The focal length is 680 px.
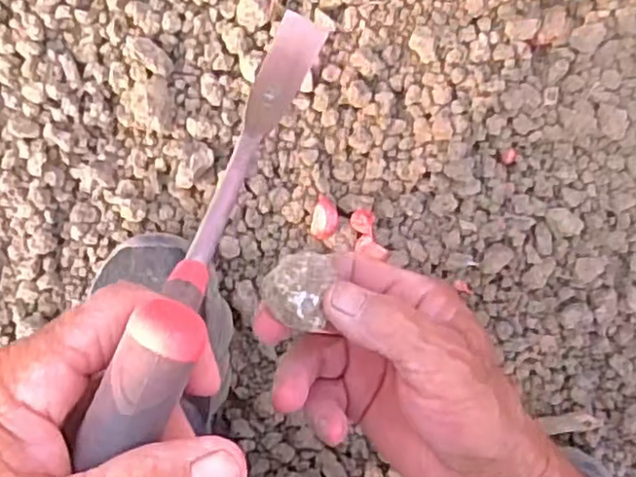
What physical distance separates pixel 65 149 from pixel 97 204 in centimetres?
4.5

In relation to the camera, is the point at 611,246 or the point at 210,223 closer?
the point at 210,223

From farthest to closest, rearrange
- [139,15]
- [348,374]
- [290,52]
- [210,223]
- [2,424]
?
[139,15]
[290,52]
[348,374]
[210,223]
[2,424]

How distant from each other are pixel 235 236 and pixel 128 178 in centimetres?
8.8

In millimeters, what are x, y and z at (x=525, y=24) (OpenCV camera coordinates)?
(142, -146, 462)

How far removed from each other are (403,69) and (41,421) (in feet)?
1.174

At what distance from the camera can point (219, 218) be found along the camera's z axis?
299mm

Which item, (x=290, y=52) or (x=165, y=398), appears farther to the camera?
(x=290, y=52)

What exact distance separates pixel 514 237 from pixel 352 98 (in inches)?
5.88

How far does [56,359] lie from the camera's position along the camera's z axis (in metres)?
0.201

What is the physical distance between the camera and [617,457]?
0.501 meters

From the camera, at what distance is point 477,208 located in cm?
48.6

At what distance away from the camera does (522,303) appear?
0.494 metres

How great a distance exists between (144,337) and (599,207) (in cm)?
38.0

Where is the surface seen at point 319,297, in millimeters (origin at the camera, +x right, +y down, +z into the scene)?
(1, 25, 293)

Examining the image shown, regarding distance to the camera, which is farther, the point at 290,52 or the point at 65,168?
the point at 65,168

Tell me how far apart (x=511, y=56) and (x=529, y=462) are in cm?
28.8

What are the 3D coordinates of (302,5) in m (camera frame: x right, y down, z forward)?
(-0.011, -0.162, 0.470)

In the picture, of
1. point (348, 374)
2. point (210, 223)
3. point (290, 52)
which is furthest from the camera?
point (290, 52)

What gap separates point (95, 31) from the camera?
474 millimetres

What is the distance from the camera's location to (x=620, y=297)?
484 millimetres

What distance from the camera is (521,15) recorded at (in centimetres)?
46.4

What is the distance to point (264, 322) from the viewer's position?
30.3cm
